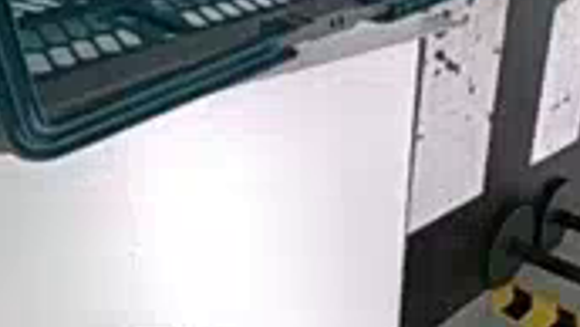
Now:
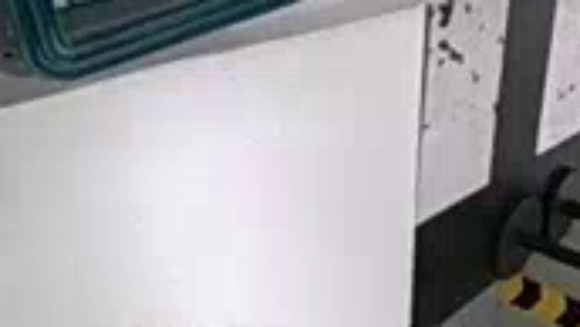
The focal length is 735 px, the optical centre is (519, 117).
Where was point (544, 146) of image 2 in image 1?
[539, 156]
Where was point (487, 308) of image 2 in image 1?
[477, 316]
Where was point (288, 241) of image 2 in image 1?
[275, 271]
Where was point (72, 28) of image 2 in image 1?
[52, 101]
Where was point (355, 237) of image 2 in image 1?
[343, 265]
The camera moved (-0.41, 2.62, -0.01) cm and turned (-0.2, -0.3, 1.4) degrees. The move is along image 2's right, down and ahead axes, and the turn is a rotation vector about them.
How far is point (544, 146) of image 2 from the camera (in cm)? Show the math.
Match in image 1: (539, 156)
Lens distortion: small
With the camera's turn undone = (539, 156) rotated by (0.2, 0.3, -1.4) degrees = (544, 153)
Parallax in y = 153 - 146 = 7 px, too small to triangulate
Depth by eye ≈ 279.9 cm
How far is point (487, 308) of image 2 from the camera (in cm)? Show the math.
Match in image 1: (477, 316)
Lens distortion: small
With the camera's turn undone = (477, 316) rotated by (0.2, 0.3, -1.4) degrees = (486, 314)
Parallax in y = 314 - 308 = 6 px, too small to triangulate
Depth by eye ≈ 276.7 cm
